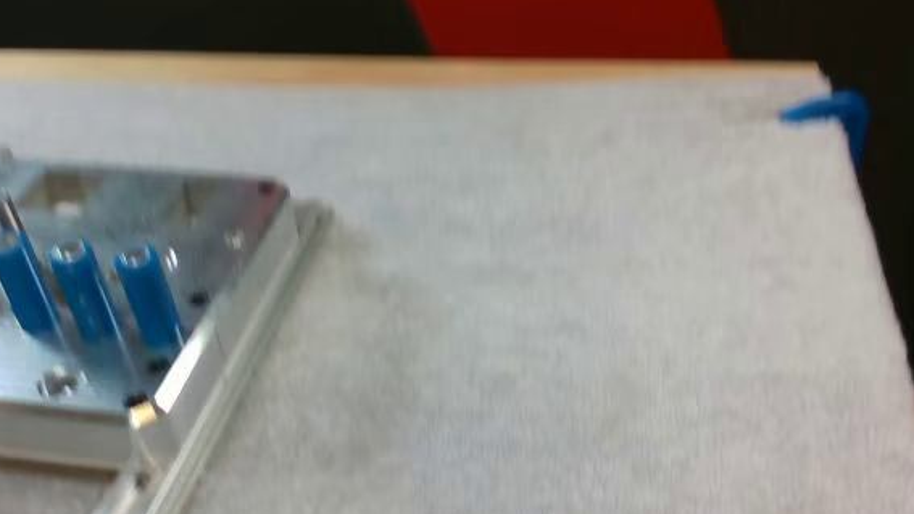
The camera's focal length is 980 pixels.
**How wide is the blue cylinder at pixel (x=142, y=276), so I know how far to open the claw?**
1.7 cm

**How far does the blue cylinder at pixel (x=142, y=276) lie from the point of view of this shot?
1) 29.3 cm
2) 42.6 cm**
2) 42.6 cm

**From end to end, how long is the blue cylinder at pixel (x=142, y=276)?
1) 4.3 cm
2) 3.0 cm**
1) 4.3 cm

